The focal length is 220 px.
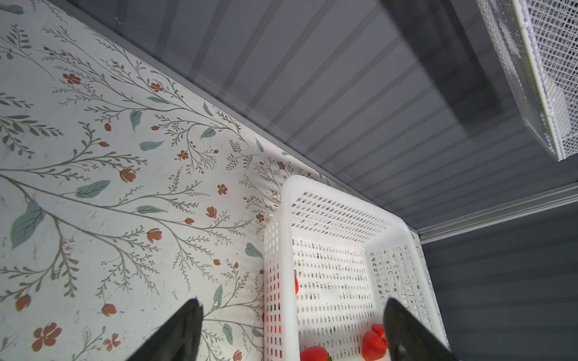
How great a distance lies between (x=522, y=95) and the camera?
0.313 m

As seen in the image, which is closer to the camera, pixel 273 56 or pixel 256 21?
pixel 256 21

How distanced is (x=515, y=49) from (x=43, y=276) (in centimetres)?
51.0

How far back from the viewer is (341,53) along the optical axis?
0.356 m

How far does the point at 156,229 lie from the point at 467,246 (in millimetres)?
881

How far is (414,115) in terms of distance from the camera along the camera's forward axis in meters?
0.436

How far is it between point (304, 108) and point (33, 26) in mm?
376

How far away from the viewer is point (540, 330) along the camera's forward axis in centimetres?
52.1

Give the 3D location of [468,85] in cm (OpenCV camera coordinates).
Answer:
(31.5, -15.5, 38.2)

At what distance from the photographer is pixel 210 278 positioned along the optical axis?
270 mm

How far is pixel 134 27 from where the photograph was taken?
346mm

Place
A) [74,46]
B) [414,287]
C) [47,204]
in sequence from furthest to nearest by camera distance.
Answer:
[414,287]
[74,46]
[47,204]

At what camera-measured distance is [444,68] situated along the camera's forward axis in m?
0.363

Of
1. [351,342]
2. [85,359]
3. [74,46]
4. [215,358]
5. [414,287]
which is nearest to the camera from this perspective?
[85,359]

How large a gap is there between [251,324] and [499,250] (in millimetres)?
770

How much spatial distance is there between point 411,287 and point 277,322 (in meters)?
0.320

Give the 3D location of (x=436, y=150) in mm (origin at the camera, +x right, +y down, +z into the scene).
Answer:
(344, -65, 504)

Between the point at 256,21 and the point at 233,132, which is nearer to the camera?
the point at 256,21

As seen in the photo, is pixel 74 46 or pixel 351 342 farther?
pixel 351 342

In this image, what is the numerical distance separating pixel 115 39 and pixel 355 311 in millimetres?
578

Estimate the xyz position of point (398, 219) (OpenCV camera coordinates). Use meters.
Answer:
(0.228, 0.077, 0.450)

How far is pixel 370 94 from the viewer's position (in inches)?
16.01

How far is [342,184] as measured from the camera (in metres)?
0.597
